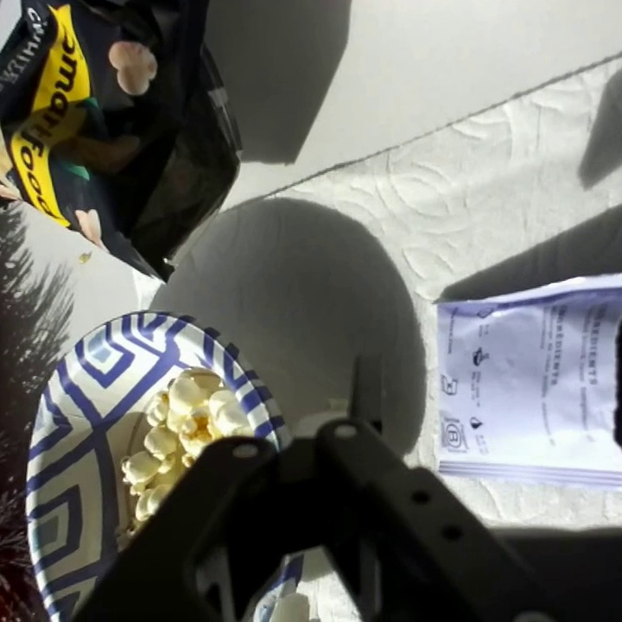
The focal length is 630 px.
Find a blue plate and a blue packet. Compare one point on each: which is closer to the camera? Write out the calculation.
Blue plate: at (77, 433), depth ≈ 28.8 cm
Blue packet: at (534, 390), depth ≈ 17.5 cm
Comparison: 17.5 < 28.8
Closer to the camera: blue packet
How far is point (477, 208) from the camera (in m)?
0.231
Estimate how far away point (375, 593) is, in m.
0.103
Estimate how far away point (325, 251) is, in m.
0.265
